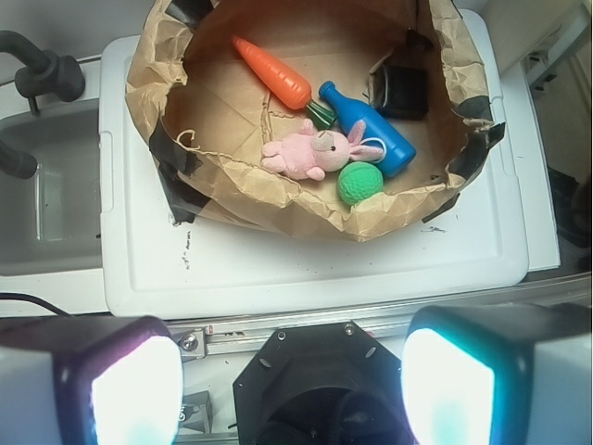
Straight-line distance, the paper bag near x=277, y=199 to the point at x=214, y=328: 15.8cm.
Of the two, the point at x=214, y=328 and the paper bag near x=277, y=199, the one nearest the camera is the paper bag near x=277, y=199.
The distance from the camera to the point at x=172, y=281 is 28.1cm.
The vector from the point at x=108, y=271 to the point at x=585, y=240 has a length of 77.1cm.
